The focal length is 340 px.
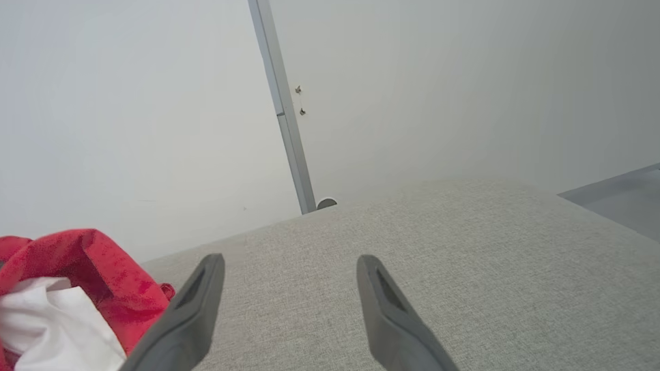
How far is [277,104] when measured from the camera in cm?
56.3

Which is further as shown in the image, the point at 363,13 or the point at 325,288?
the point at 363,13

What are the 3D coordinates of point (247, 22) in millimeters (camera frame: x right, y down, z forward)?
(-121, -239, 497)

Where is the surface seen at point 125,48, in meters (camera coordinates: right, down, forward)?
(-0.290, -0.195, 0.456)

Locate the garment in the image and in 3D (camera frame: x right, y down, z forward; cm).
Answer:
(76, 261), at (-18.9, 5.7, 22.6)

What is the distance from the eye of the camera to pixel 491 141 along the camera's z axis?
2.500 ft

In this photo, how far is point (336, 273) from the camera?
29.2 cm

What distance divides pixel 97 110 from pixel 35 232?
0.762 ft

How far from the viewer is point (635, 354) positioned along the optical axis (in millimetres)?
198

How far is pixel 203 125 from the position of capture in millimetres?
521

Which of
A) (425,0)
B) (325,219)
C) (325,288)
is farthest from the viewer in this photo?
(425,0)

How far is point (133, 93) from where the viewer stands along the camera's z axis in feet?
1.559

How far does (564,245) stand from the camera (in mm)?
296

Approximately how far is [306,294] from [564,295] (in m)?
0.180

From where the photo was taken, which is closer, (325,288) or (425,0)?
(325,288)

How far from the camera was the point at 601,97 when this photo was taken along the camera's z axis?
2.646 ft

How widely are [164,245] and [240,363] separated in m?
0.413

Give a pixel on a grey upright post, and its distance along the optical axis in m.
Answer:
(280, 97), 0.577 m

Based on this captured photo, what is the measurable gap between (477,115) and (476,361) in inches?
24.29
